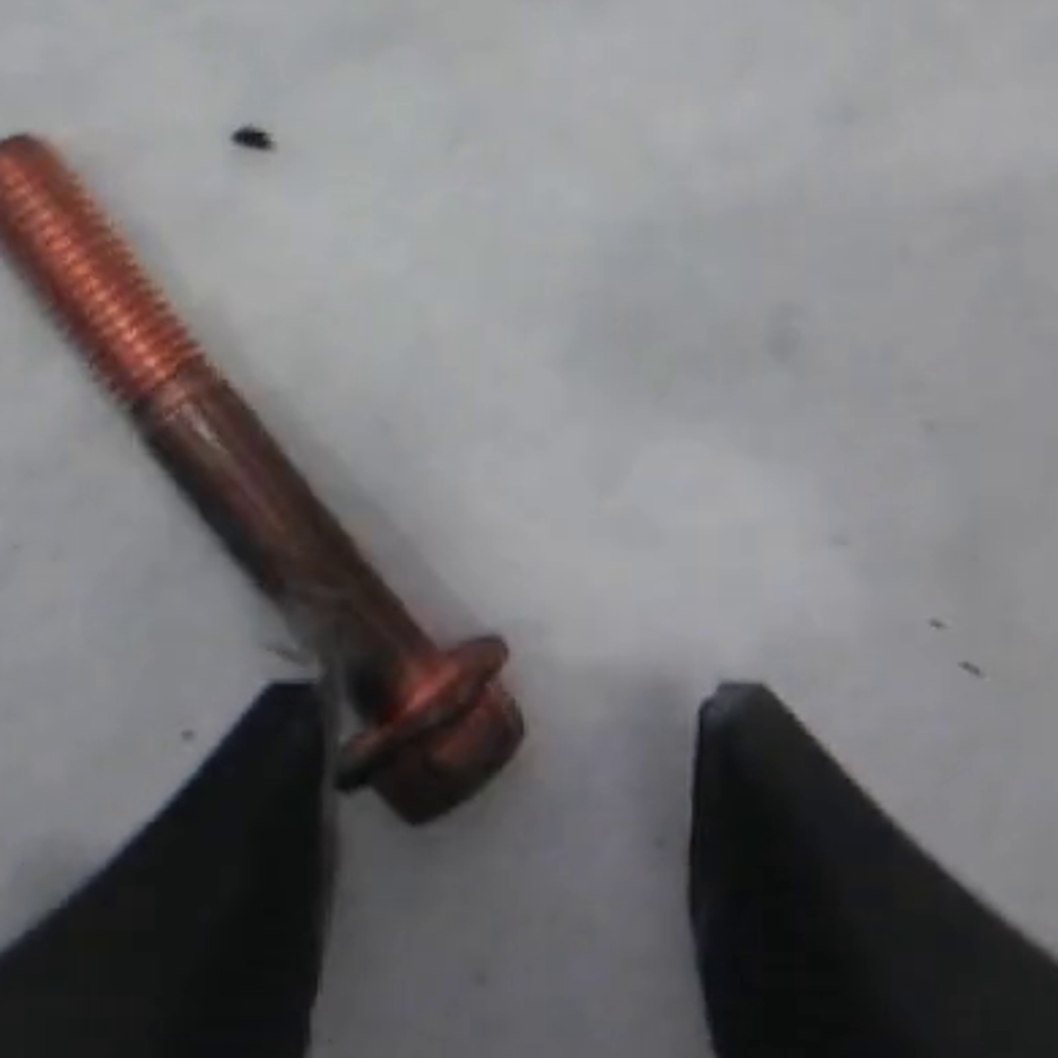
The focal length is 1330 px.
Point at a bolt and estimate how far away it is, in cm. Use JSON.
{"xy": [218, 457], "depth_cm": 12.2}
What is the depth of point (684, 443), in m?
0.14
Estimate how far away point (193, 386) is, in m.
0.12
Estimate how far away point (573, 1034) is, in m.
0.14
